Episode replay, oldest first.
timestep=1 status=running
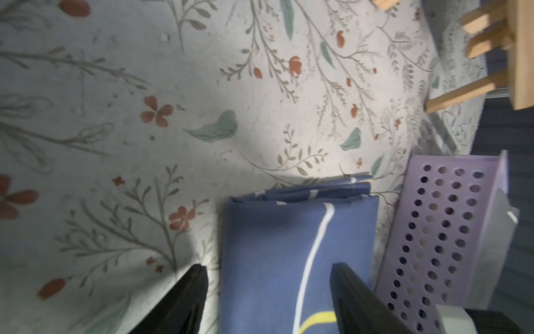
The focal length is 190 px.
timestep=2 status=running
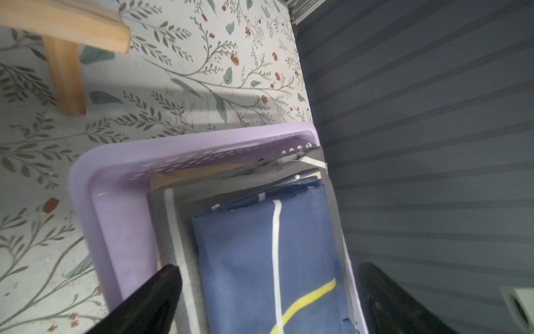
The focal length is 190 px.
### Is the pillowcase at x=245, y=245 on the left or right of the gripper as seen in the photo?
left

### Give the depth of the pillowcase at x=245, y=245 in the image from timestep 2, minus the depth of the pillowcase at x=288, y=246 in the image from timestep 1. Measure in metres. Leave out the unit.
0.021

